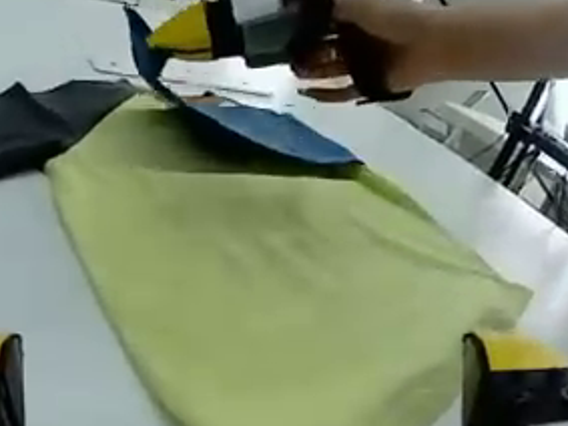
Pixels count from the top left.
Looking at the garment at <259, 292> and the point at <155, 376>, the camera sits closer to the point at <155, 376>.
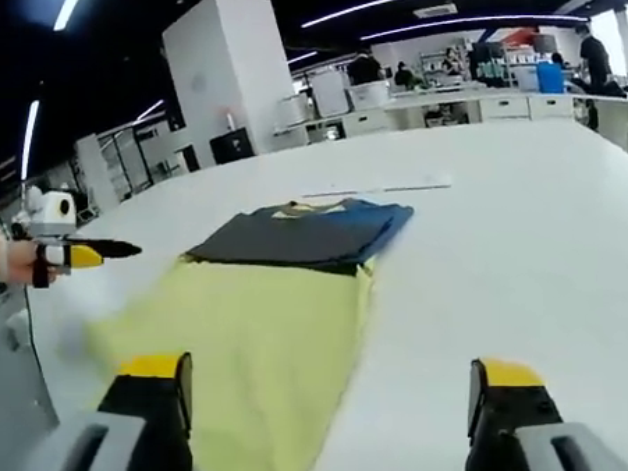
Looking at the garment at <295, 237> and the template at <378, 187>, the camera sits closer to the garment.
